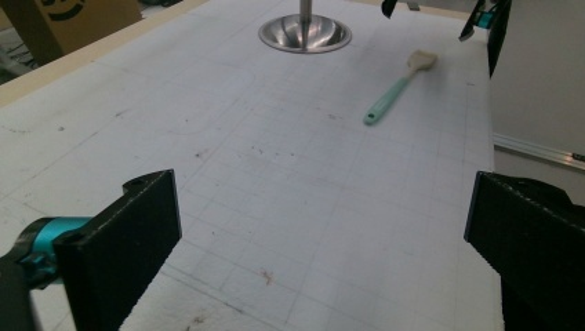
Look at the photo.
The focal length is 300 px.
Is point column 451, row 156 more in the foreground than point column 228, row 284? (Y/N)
N
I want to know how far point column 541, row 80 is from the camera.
~103.8 cm
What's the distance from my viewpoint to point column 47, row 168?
~26.8 cm
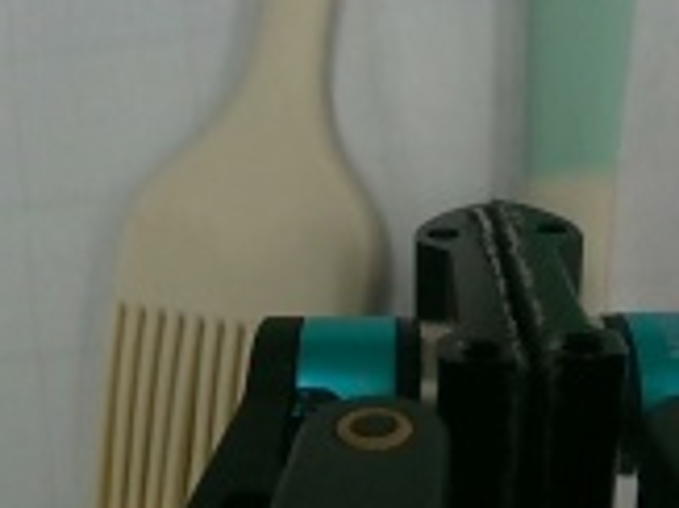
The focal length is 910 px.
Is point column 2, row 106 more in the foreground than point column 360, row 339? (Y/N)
N
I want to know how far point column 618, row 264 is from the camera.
~11.2 cm
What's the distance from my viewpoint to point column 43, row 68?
~12.2 cm
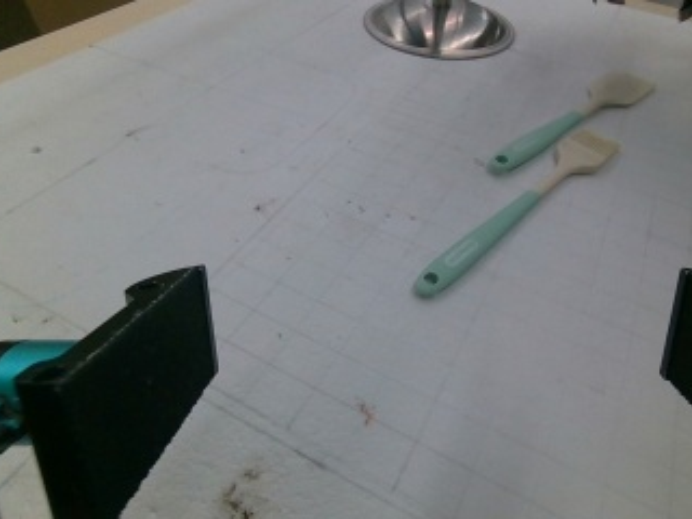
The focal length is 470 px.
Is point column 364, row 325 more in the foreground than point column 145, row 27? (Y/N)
Y
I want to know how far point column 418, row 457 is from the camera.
~18.0 cm
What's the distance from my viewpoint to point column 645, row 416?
~18.7 cm
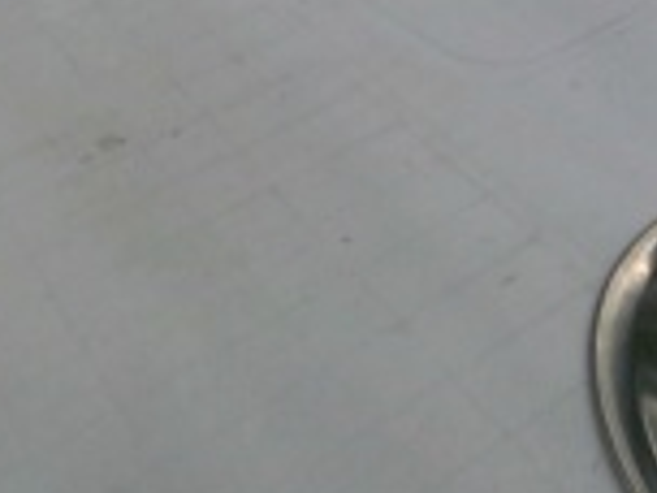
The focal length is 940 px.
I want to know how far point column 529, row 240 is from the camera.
~26.5 cm
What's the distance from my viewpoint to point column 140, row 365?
~23.9 cm
